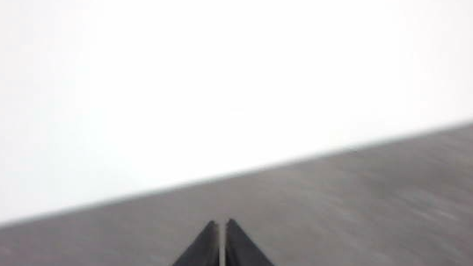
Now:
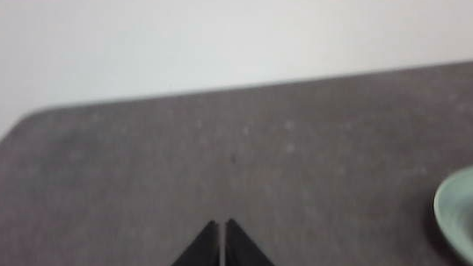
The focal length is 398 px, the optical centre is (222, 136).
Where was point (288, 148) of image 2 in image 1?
out of view
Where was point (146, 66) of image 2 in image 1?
[53, 187]
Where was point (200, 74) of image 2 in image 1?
[110, 188]
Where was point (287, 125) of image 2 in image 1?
hidden
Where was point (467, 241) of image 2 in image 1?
out of view
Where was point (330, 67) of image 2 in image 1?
[232, 168]
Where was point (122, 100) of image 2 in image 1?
[28, 222]
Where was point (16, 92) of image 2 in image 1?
out of view
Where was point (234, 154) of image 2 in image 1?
out of view
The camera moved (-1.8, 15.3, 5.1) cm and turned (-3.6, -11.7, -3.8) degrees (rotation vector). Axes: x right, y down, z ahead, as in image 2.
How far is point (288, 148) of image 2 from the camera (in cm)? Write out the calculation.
Same point in image 1: out of view, so can't triangulate
Depth by eye ≈ 51.2 cm
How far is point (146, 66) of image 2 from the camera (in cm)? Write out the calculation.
Same point in image 1: (53, 187)
Lens distortion: small
Corrected for the turn = (53, 187) rotated by (3.6, 11.7, 3.8) degrees = (141, 151)
Shift in y = 151 - 66 = 85 px
Pixels from centre = 151 - 136 = 15 px
Depth = (focal length × move down - pixels from centre × move ahead) / shift = (398 × 15.3 - 15 × 5.1) / 85 = (6089.4 - 76.5) / 85 = 6012.9 / 85 = 70.7 cm
